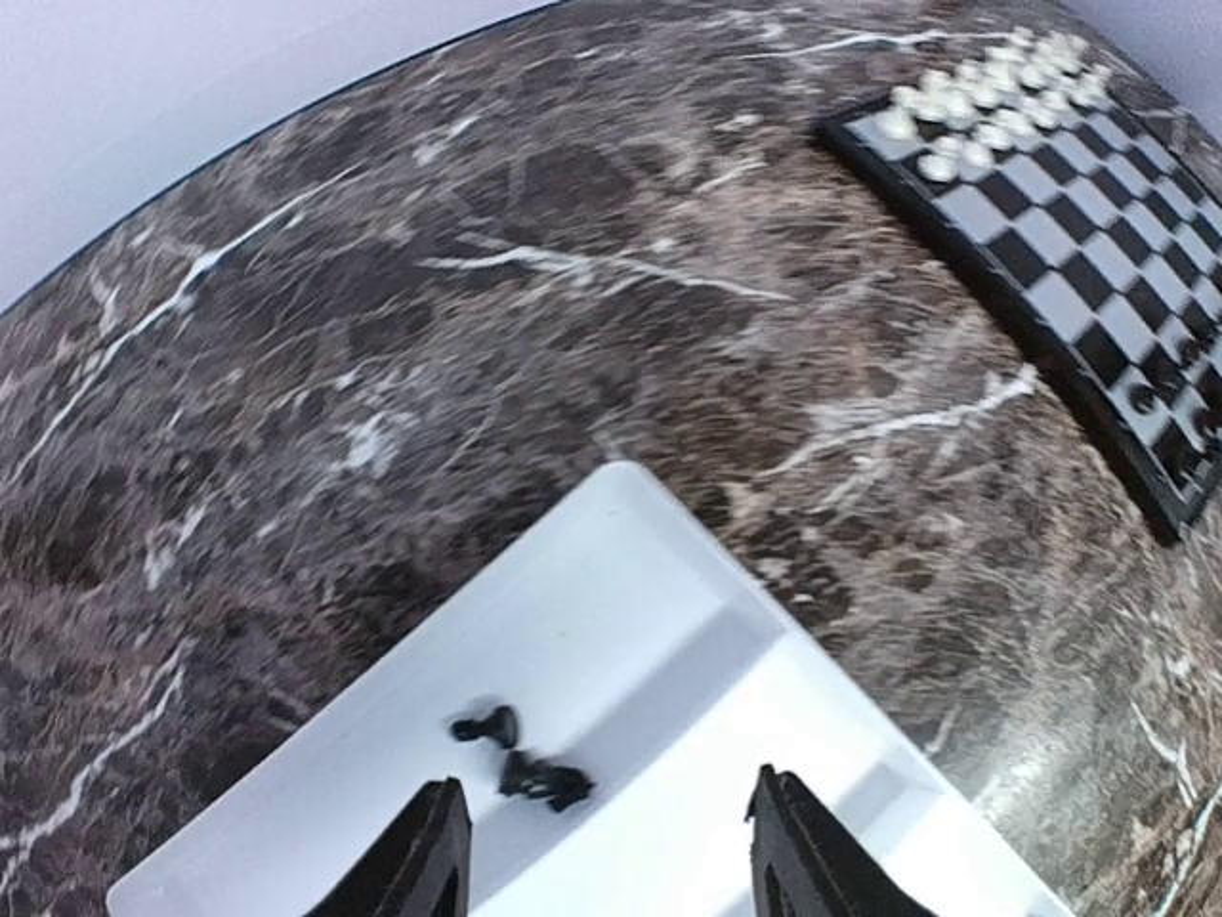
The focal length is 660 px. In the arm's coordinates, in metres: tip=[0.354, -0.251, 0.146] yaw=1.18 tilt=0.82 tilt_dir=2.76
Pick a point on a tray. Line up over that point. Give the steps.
Tray: pixel (631, 575)
Spot straight below the gripper: (612, 761)
Error right in the image ≈ 0.007 m
Error up in the image ≈ 0.067 m
Image right, in the arm's axes = (cos(yaw), sin(yaw)) = (cos(1.18), sin(1.18)) = (0.381, 0.925)
Image up, in the arm's axes = (-sin(yaw), cos(yaw)) = (-0.925, 0.381)
Move = error right × image right + error up × image up = 0.007 × (0.381, 0.925) + 0.067 × (-0.925, 0.381) = (-0.059, 0.032) m
New position = tip + move = (0.354, -0.251) + (-0.059, 0.032) = (0.295, -0.219) m
Distance to move = √((-0.059)² + 0.032²) = 0.067 m
Lined up already (within 0.02 m)? 0.067 ≥ 0.02, so no
